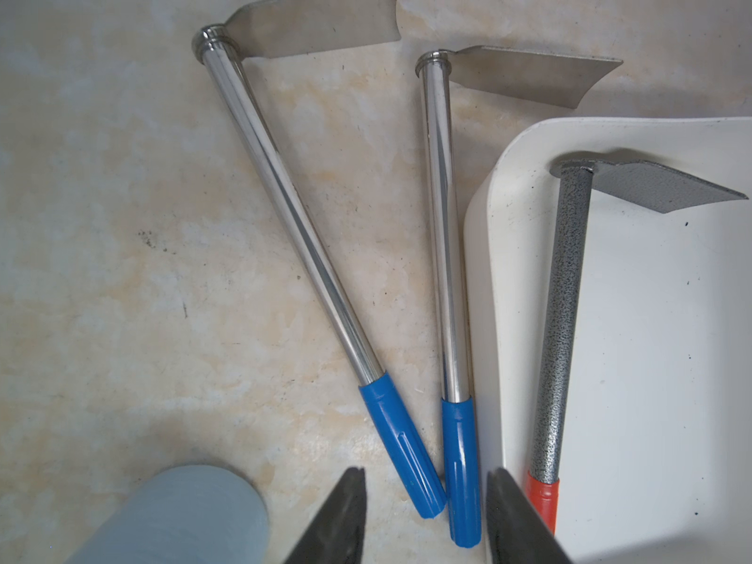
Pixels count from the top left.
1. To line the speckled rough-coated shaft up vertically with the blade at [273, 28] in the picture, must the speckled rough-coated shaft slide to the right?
No
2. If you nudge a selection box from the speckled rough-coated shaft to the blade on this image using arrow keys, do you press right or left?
Left
